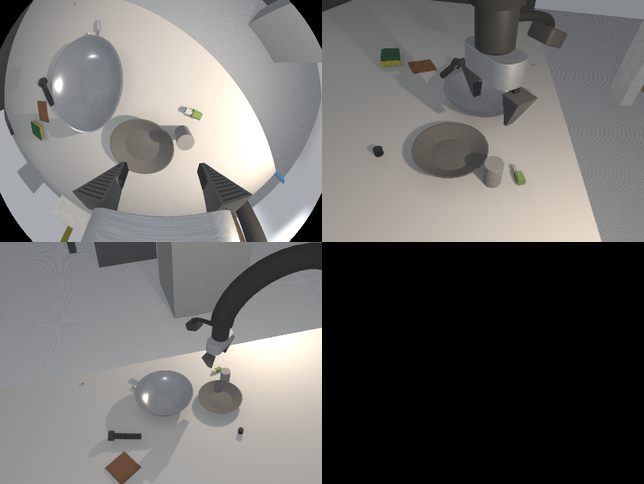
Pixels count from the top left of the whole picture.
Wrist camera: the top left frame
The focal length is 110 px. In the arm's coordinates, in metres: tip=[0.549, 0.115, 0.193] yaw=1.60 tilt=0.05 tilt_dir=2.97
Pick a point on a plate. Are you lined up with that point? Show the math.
Plate: pixel (142, 145)
Going straight down, the gripper lands at: (162, 130)
Offset right in the picture ≈ -0.047 m
Offset up in the picture ≈ -0.048 m
Picture right, in the arm's axes = (cos(yaw), sin(yaw)) = (cos(1.60), sin(1.60)) = (-0.029, 1.000)
Picture up, in the arm's axes = (-sin(yaw), cos(yaw)) = (-1.000, -0.029)
Move = offset right × picture right + offset up × picture up = -0.047 × (-0.029, 1.000) + (-0.048) × (-1.000, -0.029) = (0.049, -0.046) m
Goal = tip + move = (0.549, 0.115) + (0.049, -0.046) = (0.598, 0.069) m
Distance to move = √(0.049² + (-0.046)²) = 0.067 m
Lined up (within 0.02 m)? 0.067 ≥ 0.02, so no
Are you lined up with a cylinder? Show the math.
Cylinder: pixel (183, 138)
Going straight down, the gripper lands at: (162, 130)
Offset right in the picture ≈ 0.038 m
Offset up in the picture ≈ -0.004 m
Picture right, in the arm's axes = (cos(yaw), sin(yaw)) = (cos(1.60), sin(1.60)) = (-0.029, 1.000)
Picture up, in the arm's axes = (-sin(yaw), cos(yaw)) = (-1.000, -0.029)
Move = offset right × picture right + offset up × picture up = 0.038 × (-0.029, 1.000) + (-0.004) × (-1.000, -0.029) = (0.003, 0.038) m
Goal = tip + move = (0.549, 0.115) + (0.003, 0.038) = (0.552, 0.153) m
Distance to move = √(0.003² + 0.038²) = 0.038 m
Lined up (within 0.02 m)? 0.038 ≥ 0.02, so no
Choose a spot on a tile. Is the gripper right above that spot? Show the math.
Tile: pixel (42, 111)
Going straight down, the gripper lands at: (162, 130)
Offset right in the picture ≈ -0.423 m
Offset up in the picture ≈ 0.046 m
Picture right, in the arm's axes = (cos(yaw), sin(yaw)) = (cos(1.60), sin(1.60)) = (-0.029, 1.000)
Picture up, in the arm's axes = (-sin(yaw), cos(yaw)) = (-1.000, -0.029)
Move = offset right × picture right + offset up × picture up = -0.423 × (-0.029, 1.000) + 0.046 × (-1.000, -0.029) = (-0.034, -0.424) m
Goal = tip + move = (0.549, 0.115) + (-0.034, -0.424) = (0.515, -0.309) m
Distance to move = √((-0.034)² + (-0.424)²) = 0.425 m
Lined up (within 0.02 m)? 0.425 ≥ 0.02, so no
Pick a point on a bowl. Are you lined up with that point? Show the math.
Bowl: pixel (88, 83)
Going straight down, the gripper lands at: (162, 130)
Offset right in the picture ≈ -0.174 m
Offset up in the picture ≈ 0.103 m
Picture right, in the arm's axes = (cos(yaw), sin(yaw)) = (cos(1.60), sin(1.60)) = (-0.029, 1.000)
Picture up, in the arm's axes = (-sin(yaw), cos(yaw)) = (-1.000, -0.029)
Move = offset right × picture right + offset up × picture up = -0.174 × (-0.029, 1.000) + 0.103 × (-1.000, -0.029) = (-0.098, -0.177) m
Goal = tip + move = (0.549, 0.115) + (-0.098, -0.177) = (0.451, -0.062) m
Distance to move = √((-0.098)² + (-0.177)²) = 0.202 m
Lined up (within 0.02 m)? 0.202 ≥ 0.02, so no
